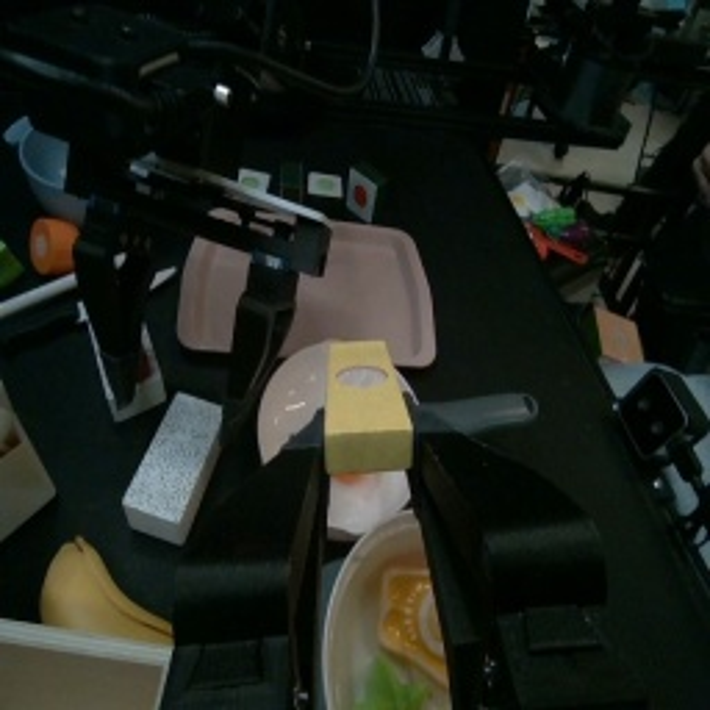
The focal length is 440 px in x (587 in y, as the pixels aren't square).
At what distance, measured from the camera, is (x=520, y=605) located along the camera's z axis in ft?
0.234

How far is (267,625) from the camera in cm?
6.9

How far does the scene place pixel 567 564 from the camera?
0.235 ft

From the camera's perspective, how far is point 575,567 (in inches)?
2.82

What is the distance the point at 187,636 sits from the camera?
0.069 m

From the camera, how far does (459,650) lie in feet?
0.328

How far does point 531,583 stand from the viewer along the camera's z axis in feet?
0.233

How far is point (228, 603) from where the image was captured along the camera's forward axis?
0.227ft
